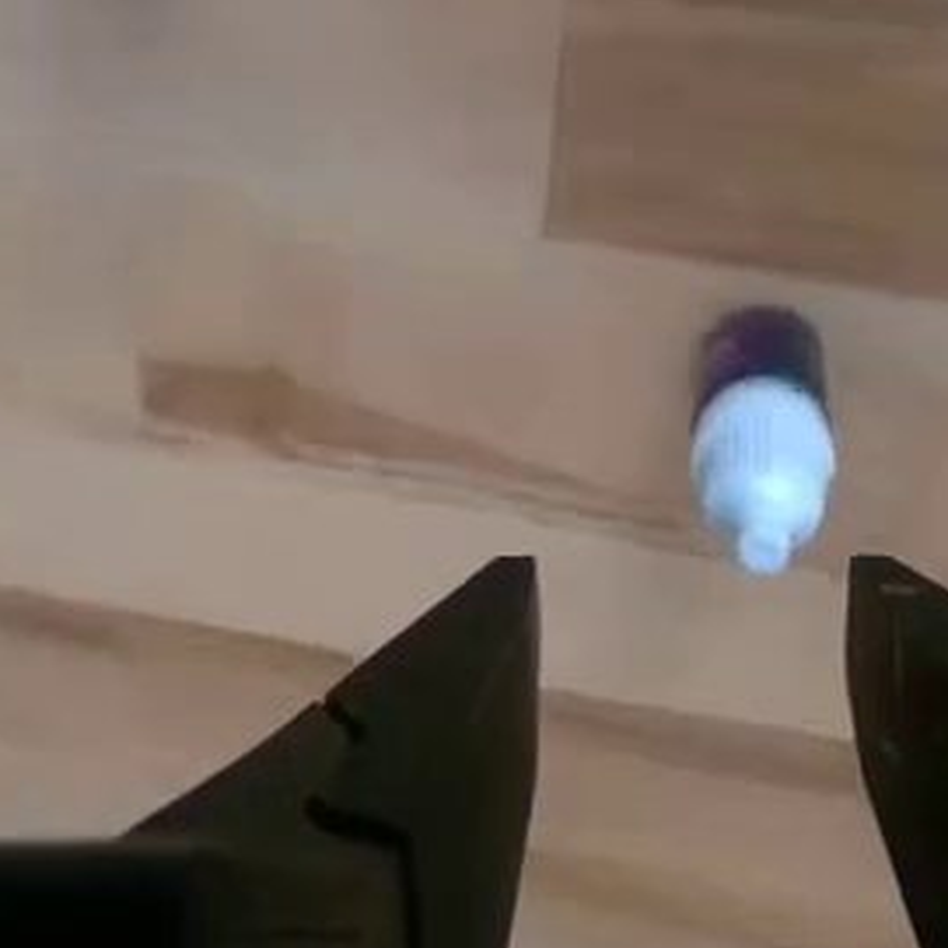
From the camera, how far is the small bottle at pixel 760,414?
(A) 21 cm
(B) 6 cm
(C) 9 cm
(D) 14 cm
D
